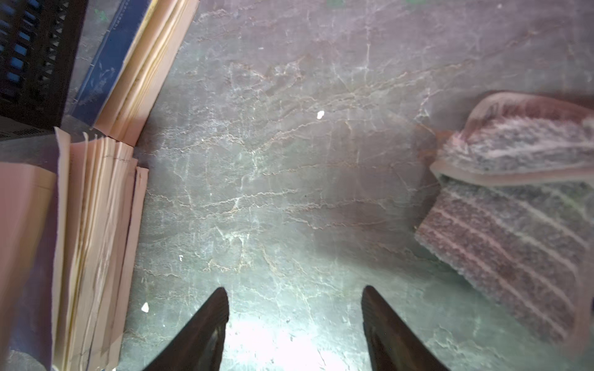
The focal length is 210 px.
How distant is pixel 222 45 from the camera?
24.0 cm

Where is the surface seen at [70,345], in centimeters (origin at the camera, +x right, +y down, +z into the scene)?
(-17.2, 11.7, 16.0)

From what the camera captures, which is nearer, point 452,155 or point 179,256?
point 452,155

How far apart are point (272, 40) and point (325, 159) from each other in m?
0.136

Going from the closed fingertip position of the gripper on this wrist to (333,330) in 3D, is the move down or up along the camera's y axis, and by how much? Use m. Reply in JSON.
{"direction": "down", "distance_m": 0.051}

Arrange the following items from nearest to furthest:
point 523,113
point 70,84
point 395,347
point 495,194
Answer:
point 395,347 → point 495,194 → point 523,113 → point 70,84

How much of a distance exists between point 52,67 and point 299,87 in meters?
0.376

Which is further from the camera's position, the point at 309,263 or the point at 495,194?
the point at 309,263

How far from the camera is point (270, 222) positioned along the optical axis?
0.184 m

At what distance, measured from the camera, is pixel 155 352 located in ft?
0.645

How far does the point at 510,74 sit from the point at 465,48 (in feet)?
0.117

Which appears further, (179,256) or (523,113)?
(179,256)

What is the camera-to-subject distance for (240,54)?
230 mm

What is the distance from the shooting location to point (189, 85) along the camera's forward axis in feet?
0.807

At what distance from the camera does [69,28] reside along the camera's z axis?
320 millimetres

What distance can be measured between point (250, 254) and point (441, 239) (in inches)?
5.58

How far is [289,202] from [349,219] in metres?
0.052

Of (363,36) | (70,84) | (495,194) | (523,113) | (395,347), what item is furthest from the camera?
(70,84)

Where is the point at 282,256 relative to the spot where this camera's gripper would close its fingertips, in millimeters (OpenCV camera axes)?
(-9, 7, 79)

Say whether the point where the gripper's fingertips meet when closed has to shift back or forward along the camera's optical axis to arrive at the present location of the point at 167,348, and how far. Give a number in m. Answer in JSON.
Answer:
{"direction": "back", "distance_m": 0.031}

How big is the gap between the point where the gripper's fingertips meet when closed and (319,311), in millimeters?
78

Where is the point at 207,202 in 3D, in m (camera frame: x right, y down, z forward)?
(-0.086, 0.018, 0.209)

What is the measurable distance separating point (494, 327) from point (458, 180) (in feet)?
0.294

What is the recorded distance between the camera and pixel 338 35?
196 millimetres

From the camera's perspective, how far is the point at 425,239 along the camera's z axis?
0.427ft

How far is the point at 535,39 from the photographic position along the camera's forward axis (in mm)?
148

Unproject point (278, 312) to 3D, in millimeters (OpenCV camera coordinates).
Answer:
(-11, 97, 167)
